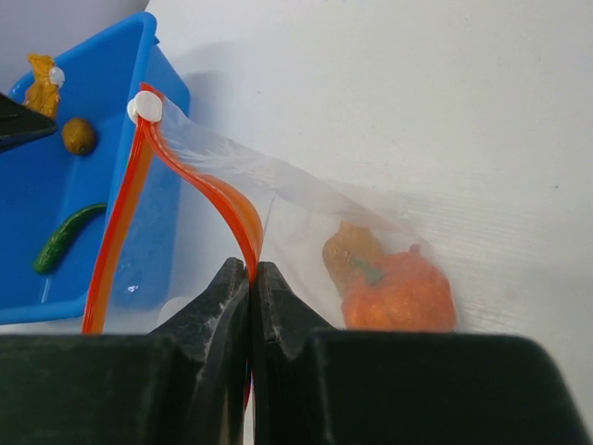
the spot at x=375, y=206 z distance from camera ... 40.0 cm.
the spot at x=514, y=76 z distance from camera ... 39.1 cm.
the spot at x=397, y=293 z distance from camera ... 33.6 cm.
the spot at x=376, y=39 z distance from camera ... 47.7 cm.
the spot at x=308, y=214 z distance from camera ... 42.2 cm.
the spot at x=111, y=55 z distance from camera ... 53.8 cm.
